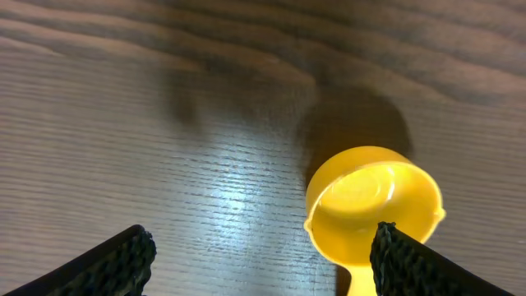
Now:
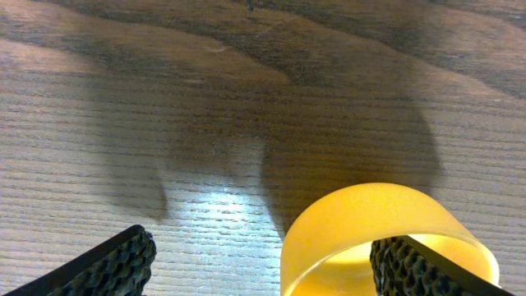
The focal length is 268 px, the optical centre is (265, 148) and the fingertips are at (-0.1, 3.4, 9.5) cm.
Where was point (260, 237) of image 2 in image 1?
[288, 191]
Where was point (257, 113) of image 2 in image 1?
[295, 102]
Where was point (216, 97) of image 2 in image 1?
[270, 91]
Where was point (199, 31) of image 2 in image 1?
[265, 49]
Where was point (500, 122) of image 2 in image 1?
[448, 116]
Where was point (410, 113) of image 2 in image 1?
[390, 107]
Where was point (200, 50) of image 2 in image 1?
[265, 61]
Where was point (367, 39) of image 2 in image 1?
[364, 60]
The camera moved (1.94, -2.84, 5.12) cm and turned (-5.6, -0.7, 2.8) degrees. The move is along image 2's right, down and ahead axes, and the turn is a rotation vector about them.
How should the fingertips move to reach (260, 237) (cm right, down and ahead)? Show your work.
Match in image 1: (288, 191)
Lens distortion: small
Without the rotation = (288, 191) rotated by (5.6, 0.7, -2.8) degrees = (292, 163)
Parallax in y = 163 - 237 = -74 px
Pixels from centre = 163 - 148 = 15 px
Depth = (focal length * move down - pixels from centre * move ahead) / parallax = (268 * (-2.84) - 15 * 5.12) / (-74) = (-761.12 - 76.8) / (-74) = -837.92 / (-74) = 11.3 cm
Right of the camera = (x - centre x) * depth / focal length = (260 - 265) * 11.3 / 268 = -0.2 cm
Down from the camera = (y - centre y) * depth / focal length = (237 - 148) * 11.3 / 268 = 3.8 cm
From the fingertips = (right, down, depth) - fingertips = (-0.2, 3.8, 11.3) - (-0.1, 3.4, 9.5) = (-0.1, 0.4, 1.8) cm
Between the fingers? maybe
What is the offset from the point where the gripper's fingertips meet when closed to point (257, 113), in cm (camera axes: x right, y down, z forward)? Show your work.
Match in image 1: (295, 102)
Lens distortion: small
Without the rotation = (295, 102) rotated by (5.6, 0.7, -2.8) degrees = (296, 73)
Parallax in y = 73 - 113 = -40 px
Pixels from centre = 73 - 148 = -75 px
Depth = (focal length * move down - pixels from centre * move ahead) / parallax = (268 * (-2.84) - (-75) * 5.12) / (-40) = (-761.12 - (-384)) / (-40) = -377.12 / (-40) = 9.4 cm
Right of the camera = (x - centre x) * depth / focal length = (257 - 265) * 9.4 / 268 = -0.3 cm
Down from the camera = (y - centre y) * depth / focal length = (113 - 148) * 9.4 / 268 = -1.2 cm
From the fingertips = (right, down, depth) - fingertips = (-0.3, -1.2, 9.4) - (-0.1, 3.4, 9.5) = (-0.2, -4.6, -0.1) cm
Between the fingers? no
